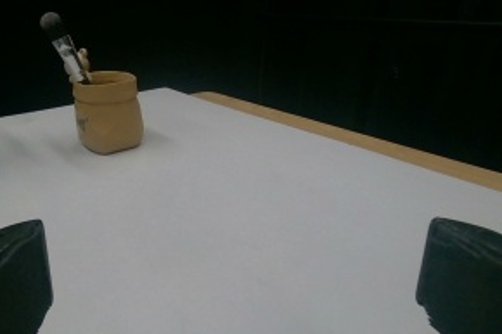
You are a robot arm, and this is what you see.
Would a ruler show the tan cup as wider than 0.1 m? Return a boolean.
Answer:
False
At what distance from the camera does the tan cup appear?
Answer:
0.397 m
